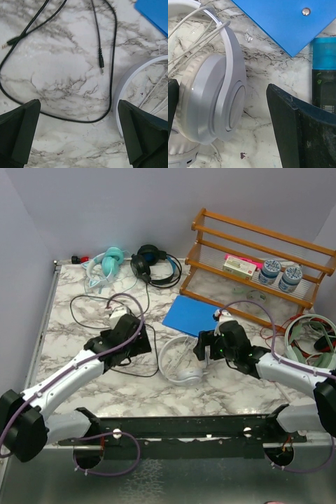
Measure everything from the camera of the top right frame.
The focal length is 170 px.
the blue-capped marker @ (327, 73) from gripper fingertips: 4.1in.
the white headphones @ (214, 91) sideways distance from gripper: 0.2in to the left.
